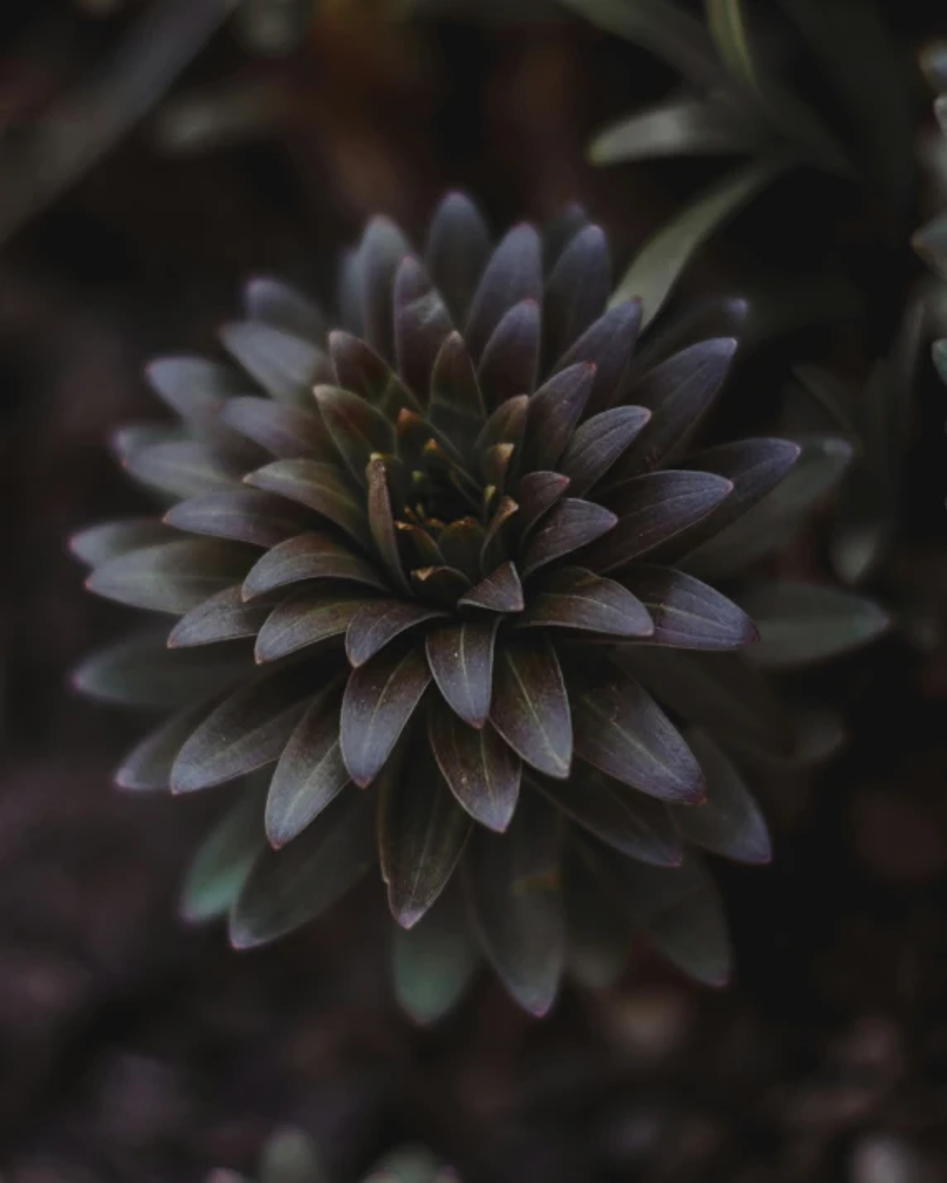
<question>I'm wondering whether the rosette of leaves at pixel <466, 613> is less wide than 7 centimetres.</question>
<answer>nope</answer>
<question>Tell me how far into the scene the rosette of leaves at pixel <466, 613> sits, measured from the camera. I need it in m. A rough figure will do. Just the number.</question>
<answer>0.26</answer>
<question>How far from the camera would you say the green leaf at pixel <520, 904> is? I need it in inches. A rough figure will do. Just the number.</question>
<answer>11</answer>
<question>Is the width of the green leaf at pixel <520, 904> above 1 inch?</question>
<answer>nope</answer>
